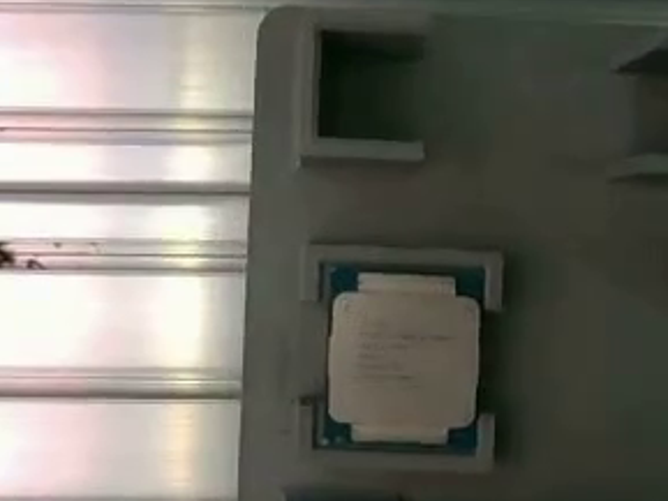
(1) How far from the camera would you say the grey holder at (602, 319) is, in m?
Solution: ~0.279 m
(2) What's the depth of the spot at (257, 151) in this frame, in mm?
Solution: ~275 mm
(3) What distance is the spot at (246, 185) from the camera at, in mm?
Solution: ~281 mm
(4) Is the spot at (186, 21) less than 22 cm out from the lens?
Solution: nope
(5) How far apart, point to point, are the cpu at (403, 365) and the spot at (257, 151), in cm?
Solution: ~7.7 cm
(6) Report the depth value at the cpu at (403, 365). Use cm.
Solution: ~26.3 cm
